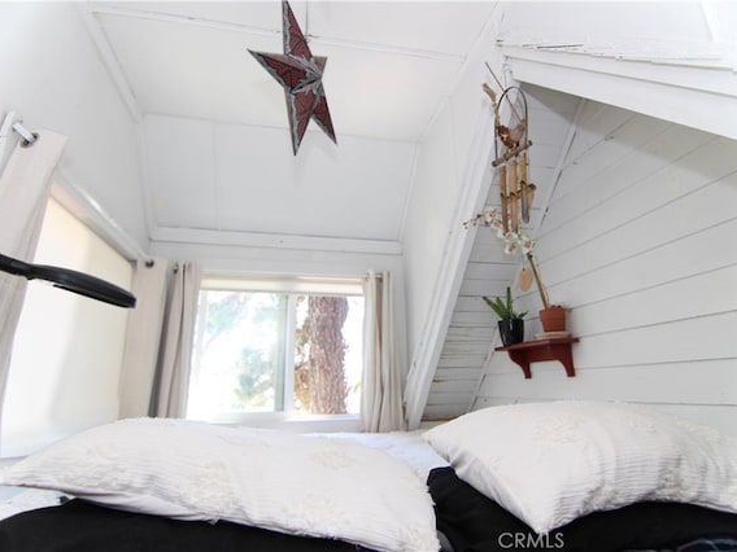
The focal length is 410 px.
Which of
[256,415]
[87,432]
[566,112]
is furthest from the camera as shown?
[256,415]

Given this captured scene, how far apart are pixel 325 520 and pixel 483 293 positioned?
70.8 inches

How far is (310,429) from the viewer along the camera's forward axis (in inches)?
103

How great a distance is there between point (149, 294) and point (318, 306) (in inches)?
42.0

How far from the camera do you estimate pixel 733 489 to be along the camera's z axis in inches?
29.1

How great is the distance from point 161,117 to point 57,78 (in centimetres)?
89

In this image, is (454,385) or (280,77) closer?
(280,77)

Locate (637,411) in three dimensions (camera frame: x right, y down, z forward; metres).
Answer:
(0.55, 0.28, 0.84)

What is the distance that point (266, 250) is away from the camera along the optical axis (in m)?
2.79

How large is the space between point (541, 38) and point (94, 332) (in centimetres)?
236

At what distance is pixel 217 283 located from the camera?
2.73 m

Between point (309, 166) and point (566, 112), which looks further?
point (309, 166)

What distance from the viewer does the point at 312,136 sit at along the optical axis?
2566mm

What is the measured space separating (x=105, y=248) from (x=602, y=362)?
7.84ft

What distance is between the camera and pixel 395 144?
2.73 m

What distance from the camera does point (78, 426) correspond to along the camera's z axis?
1882 mm

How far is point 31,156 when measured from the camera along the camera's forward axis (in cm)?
124

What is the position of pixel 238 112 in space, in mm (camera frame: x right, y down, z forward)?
(-769, -968, 2417)

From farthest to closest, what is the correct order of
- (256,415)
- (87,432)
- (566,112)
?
1. (256,415)
2. (566,112)
3. (87,432)

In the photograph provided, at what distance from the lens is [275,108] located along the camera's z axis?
239 cm

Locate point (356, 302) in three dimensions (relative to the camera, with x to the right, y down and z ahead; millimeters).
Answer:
(-90, 194, 2994)

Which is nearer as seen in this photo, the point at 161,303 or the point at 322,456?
the point at 322,456

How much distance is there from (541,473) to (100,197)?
2.17 m
